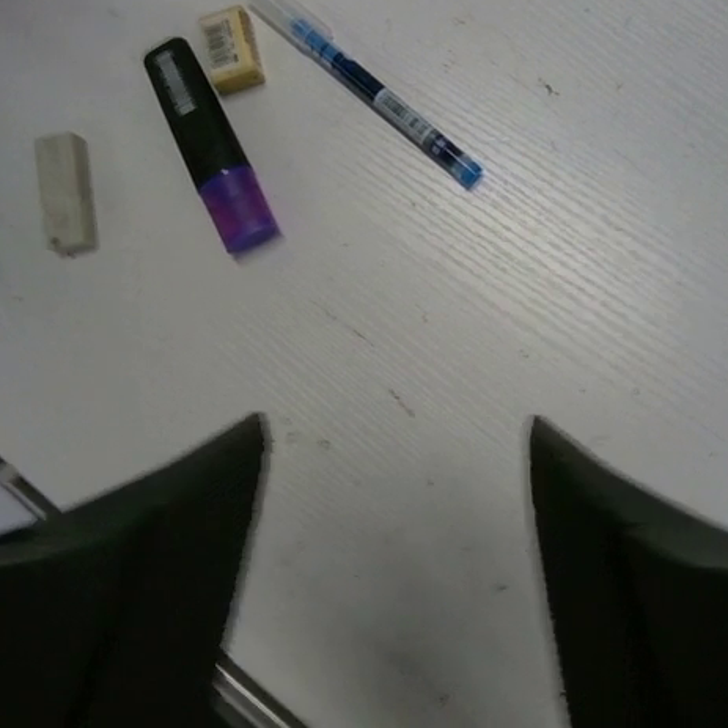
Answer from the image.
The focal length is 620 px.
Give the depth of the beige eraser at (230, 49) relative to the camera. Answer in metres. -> The beige eraser at (230, 49) sits about 0.278 metres away.
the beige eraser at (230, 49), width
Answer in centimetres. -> It measures about 2.3 centimetres.
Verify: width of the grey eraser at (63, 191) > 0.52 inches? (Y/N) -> Y.
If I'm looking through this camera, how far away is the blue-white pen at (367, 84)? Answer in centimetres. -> 27.5 centimetres or so.
